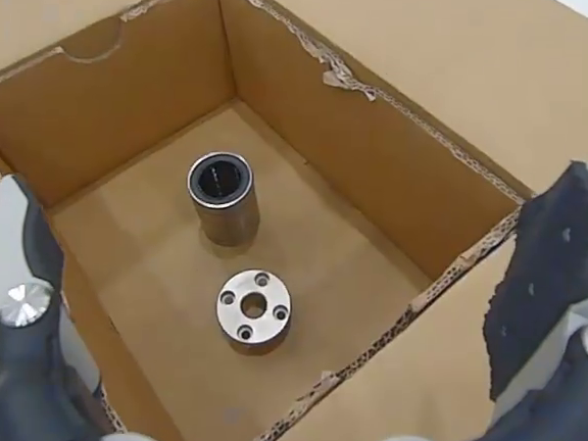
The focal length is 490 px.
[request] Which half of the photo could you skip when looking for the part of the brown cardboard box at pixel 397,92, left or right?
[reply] Left
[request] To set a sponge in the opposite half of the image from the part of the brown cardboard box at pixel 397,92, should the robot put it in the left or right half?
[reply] Left
